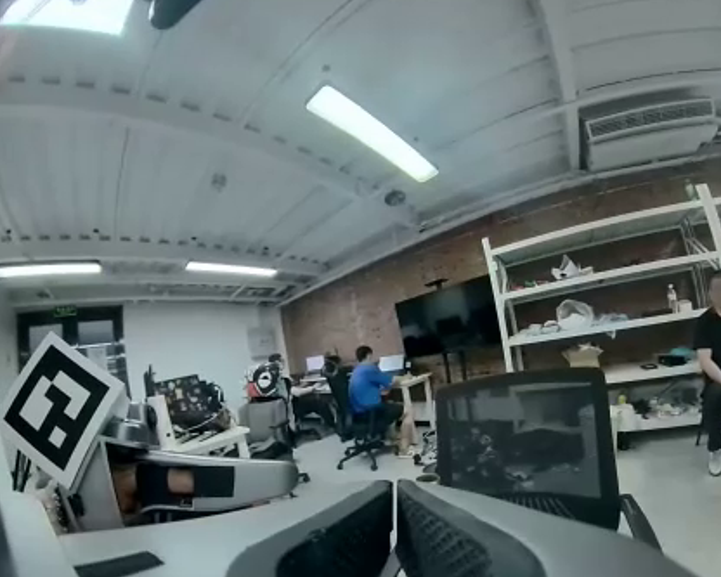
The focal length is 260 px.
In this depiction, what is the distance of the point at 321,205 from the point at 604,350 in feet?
11.777

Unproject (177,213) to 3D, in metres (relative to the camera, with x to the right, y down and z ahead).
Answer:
(-2.083, -0.934, 2.829)

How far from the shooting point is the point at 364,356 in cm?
295.6

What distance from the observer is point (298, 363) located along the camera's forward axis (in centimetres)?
554.3

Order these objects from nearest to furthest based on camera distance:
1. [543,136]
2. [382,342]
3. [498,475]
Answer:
[498,475] → [543,136] → [382,342]

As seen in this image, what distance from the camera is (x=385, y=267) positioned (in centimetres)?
425.2

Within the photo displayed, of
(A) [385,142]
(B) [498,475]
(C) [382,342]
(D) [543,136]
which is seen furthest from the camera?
(C) [382,342]

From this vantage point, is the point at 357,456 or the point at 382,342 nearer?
the point at 357,456

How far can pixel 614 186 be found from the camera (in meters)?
2.178

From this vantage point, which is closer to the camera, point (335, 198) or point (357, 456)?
point (357, 456)

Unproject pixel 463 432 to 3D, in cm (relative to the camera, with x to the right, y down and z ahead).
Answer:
(29.9, 41.1, 64.5)

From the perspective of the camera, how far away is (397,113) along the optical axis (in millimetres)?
2133

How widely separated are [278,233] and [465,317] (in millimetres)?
2779

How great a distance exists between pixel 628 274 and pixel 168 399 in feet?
12.105

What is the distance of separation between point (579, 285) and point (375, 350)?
301.2cm

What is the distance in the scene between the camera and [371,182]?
3050 mm

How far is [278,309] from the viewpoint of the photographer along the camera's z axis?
6230mm

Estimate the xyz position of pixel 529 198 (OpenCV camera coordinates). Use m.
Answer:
(1.961, -1.179, 2.818)

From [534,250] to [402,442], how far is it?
2509mm

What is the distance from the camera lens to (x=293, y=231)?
3.853 metres

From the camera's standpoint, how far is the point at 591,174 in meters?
2.285

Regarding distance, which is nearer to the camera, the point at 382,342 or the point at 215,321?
the point at 382,342

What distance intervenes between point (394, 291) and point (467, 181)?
6.126ft
